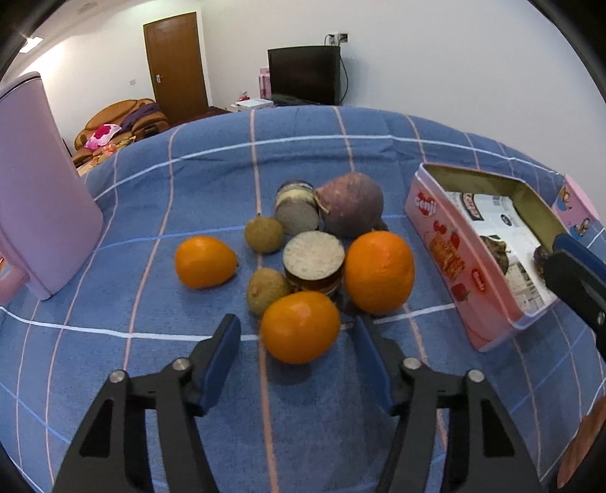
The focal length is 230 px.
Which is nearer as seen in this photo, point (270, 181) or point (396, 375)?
point (396, 375)

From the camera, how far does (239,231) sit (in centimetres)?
17.9

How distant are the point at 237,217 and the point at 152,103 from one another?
3.566m

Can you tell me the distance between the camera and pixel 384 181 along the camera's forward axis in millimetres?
204

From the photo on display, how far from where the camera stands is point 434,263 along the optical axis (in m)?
0.155

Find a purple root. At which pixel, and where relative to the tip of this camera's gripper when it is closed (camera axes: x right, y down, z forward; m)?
(350,209), offset (0.035, -0.067, 0.013)

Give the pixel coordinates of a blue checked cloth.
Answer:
(303, 151)

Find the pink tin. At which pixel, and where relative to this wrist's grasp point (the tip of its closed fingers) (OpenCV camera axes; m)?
(454,258), offset (0.108, -0.035, 0.000)

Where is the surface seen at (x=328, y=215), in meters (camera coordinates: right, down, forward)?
(0.021, -0.029, 0.154)

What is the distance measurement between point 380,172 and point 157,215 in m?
0.221

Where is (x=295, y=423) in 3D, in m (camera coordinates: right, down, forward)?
(-0.001, 0.080, 0.093)

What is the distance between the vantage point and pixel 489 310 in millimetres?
97

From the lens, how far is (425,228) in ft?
0.539

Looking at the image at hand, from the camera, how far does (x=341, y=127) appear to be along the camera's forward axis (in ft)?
0.670

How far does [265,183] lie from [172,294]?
0.409 ft

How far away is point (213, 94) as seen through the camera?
300.9 cm

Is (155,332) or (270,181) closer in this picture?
(155,332)

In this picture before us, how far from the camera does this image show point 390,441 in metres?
0.082

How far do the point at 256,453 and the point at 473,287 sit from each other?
0.501ft

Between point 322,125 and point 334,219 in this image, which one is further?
point 322,125
